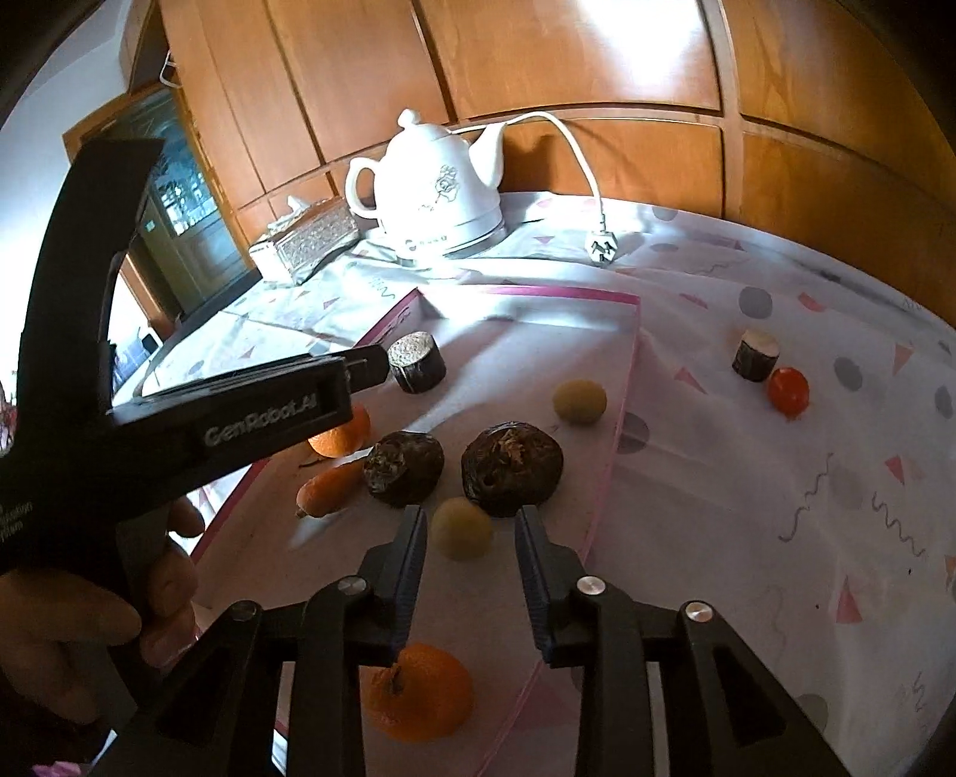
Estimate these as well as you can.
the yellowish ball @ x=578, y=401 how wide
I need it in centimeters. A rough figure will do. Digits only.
3
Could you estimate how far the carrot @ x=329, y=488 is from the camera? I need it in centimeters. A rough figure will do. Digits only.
19
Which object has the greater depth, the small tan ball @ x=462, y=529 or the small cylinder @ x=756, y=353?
small cylinder
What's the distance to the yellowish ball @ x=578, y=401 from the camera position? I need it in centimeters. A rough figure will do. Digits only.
19
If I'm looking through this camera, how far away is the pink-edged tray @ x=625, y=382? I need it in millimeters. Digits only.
209
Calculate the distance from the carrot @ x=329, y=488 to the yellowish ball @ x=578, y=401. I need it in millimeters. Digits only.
142
